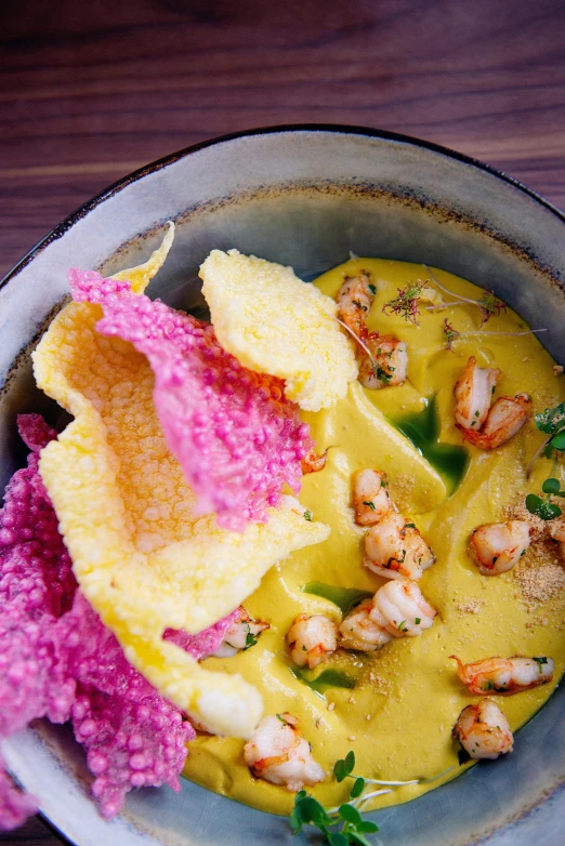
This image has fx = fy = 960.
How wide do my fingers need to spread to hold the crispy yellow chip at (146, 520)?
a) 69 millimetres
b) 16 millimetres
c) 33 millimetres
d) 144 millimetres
a
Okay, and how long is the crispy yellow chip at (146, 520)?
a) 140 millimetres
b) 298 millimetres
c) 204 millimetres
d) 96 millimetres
a
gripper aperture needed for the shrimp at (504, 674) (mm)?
12 millimetres
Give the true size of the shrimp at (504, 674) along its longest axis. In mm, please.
31 millimetres
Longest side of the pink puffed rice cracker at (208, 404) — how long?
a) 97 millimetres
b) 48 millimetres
a
